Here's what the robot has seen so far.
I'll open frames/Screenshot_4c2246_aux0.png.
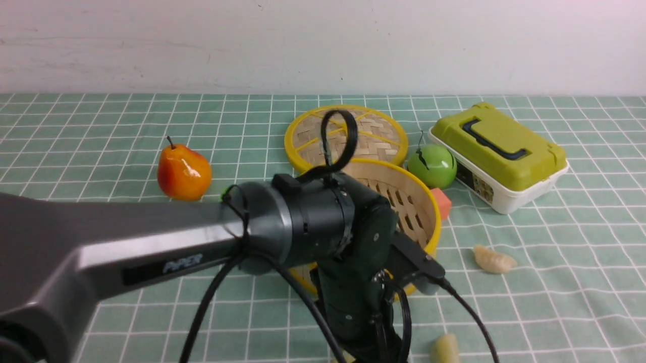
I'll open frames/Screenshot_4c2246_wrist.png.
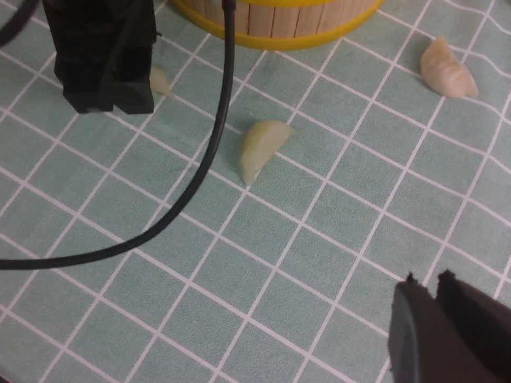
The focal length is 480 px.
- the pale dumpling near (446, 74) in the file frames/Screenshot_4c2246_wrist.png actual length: 4.8 cm
